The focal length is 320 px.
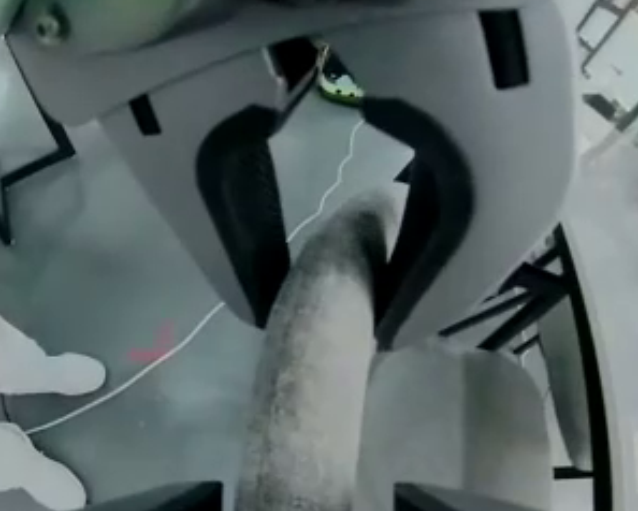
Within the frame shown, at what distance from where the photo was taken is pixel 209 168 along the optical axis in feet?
0.29

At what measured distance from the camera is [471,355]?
50.3 centimetres

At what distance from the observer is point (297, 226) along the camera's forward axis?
1168 mm

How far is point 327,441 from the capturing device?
62 millimetres

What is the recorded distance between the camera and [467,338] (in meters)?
1.08

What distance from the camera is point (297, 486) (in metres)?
0.06

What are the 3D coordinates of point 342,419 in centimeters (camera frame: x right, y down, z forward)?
(0.6, 3.7, 6.6)

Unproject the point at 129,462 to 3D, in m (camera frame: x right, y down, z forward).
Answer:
(-0.469, 0.488, 0.616)

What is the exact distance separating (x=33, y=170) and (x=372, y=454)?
147.3 cm

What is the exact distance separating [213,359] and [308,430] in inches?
33.25

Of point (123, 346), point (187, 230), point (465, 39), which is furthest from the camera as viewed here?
point (123, 346)

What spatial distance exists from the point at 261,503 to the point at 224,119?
8.7 centimetres

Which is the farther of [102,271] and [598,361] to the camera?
[102,271]

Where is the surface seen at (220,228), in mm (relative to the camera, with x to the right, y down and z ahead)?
(-31, -9, 101)

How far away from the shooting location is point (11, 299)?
0.77m

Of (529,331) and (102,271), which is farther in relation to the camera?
(529,331)

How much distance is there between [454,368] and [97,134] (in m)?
1.50

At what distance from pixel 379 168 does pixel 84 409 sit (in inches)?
55.77

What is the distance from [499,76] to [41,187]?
1433mm

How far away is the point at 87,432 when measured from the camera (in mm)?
627

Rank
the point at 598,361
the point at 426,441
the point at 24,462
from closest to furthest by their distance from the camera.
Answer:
1. the point at 598,361
2. the point at 426,441
3. the point at 24,462

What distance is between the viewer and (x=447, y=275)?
9.2cm

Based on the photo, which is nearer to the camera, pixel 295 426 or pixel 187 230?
pixel 295 426
